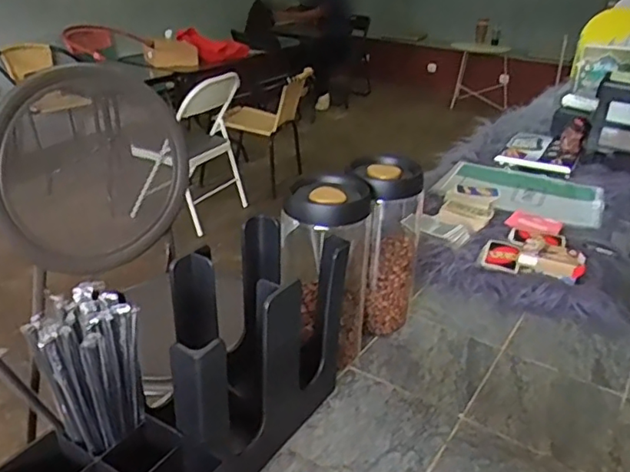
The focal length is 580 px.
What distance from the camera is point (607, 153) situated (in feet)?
4.662

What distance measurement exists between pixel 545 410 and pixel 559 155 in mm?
895

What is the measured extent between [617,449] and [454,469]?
7.42 inches

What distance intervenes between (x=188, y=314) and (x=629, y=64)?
1.691 metres

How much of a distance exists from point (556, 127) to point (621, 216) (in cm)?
43.8

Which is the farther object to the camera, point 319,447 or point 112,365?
point 319,447

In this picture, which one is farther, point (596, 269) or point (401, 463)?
point (596, 269)

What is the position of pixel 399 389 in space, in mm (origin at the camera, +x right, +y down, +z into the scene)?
(102, 186, 701)

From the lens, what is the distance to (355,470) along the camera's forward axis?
1.940 feet

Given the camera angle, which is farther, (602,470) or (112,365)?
(602,470)

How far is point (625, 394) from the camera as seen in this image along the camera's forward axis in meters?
0.714

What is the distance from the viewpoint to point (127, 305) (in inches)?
18.01

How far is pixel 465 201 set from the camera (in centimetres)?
112.2

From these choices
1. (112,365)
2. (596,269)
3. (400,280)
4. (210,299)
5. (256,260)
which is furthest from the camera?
(596,269)

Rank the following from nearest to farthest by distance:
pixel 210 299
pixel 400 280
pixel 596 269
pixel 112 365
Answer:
pixel 112 365
pixel 210 299
pixel 400 280
pixel 596 269

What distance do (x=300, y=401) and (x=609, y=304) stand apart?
1.638ft

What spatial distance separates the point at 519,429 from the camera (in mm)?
653

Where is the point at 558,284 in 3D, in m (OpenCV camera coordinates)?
(0.368, 0.073, 0.876)

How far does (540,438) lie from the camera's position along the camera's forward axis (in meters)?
0.644

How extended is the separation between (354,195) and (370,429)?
265 millimetres

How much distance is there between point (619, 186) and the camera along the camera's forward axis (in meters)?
1.288

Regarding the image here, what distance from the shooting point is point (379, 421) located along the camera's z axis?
65.5 centimetres

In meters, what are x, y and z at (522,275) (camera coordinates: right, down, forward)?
(0.324, 0.061, 0.904)
